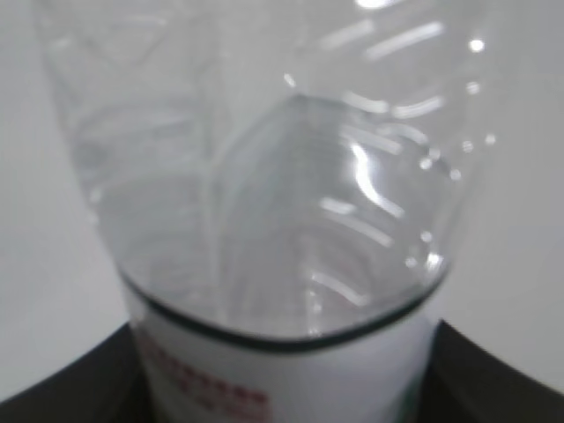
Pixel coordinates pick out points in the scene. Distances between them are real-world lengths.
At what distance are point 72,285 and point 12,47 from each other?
0.568 ft

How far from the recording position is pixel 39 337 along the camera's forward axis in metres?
0.30

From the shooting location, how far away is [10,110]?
0.883 ft

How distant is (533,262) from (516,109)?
122mm

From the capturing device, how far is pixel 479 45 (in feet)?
1.19

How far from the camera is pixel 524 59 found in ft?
1.20

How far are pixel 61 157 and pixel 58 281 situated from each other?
0.09m

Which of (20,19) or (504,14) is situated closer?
(20,19)

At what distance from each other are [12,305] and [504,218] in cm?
33.6

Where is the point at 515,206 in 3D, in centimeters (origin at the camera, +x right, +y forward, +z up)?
(16.7, 31.6, -0.8)

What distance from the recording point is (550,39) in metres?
0.36

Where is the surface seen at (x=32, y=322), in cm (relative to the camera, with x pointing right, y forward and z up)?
(-16.9, 29.2, -8.5)

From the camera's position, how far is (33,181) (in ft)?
0.95

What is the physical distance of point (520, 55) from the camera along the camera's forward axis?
1.199 feet

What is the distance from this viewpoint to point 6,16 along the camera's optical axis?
0.26 meters

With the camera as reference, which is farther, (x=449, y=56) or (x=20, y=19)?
(x=449, y=56)

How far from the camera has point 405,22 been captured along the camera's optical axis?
37.4 cm

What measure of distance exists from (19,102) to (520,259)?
349mm

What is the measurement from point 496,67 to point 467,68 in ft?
0.08

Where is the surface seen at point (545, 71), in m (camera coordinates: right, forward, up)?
(0.217, 0.361, 0.102)
